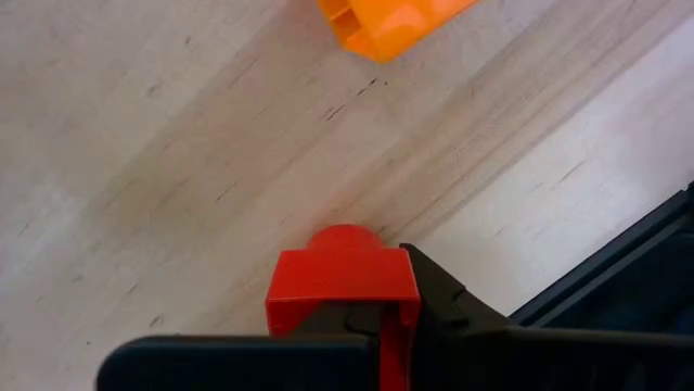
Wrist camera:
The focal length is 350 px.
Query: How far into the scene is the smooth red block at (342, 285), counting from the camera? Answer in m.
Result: Looking through the camera, the smooth red block at (342, 285) is about 0.070 m away.
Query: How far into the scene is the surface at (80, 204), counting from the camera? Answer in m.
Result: Looking through the camera, the surface at (80, 204) is about 0.079 m away.
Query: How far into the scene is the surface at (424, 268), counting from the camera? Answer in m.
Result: Looking through the camera, the surface at (424, 268) is about 0.086 m away.
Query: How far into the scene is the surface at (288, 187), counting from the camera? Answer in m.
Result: Looking through the camera, the surface at (288, 187) is about 0.086 m away.
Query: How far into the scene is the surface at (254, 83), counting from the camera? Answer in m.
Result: Looking through the camera, the surface at (254, 83) is about 0.074 m away.
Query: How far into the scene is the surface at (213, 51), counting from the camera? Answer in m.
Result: Looking through the camera, the surface at (213, 51) is about 0.069 m away.
